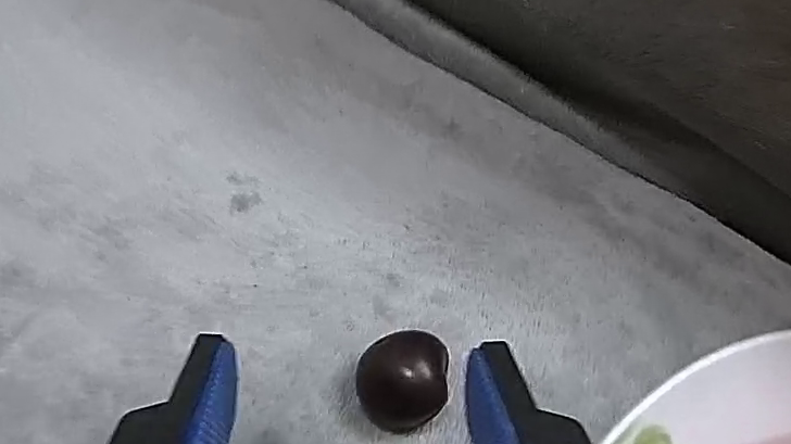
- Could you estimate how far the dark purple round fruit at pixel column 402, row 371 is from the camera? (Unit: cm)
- 15.5 centimeters.
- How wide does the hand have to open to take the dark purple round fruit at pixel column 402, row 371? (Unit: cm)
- 2.2 centimeters.
